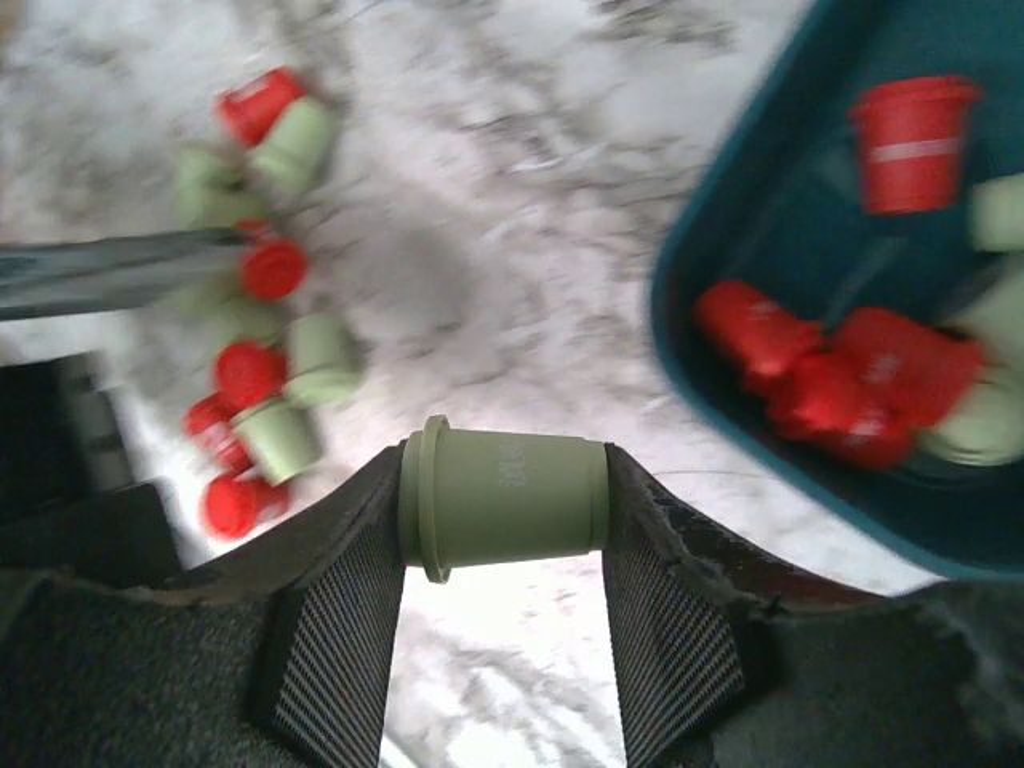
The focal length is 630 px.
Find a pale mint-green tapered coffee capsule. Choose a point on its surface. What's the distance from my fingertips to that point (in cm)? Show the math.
Where the fingertips would meet: pixel (491, 463), depth ≈ 14.9 cm
Pale mint-green tapered coffee capsule: pixel (276, 432), depth ≈ 33.3 cm
Ahead = object depth − fingertip depth = 33.3 − 14.9 = 18.4 cm
Right of the fingertips ≈ -12.2 cm
Down from the fingertips ≈ 0.6 cm
Straight-line distance = √(ahead² + right² + down²) = √(18.4² + (-12.2)² + 0.6²) = 22.1 cm
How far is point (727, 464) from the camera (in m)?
0.273
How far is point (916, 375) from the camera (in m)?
0.215
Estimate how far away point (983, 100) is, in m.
0.231
